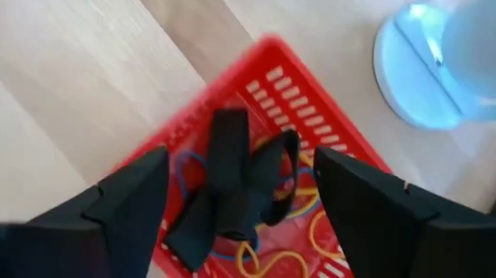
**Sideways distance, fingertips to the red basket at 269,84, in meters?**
Right by 0.020 meters

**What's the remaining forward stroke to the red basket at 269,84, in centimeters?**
7.6 centimeters

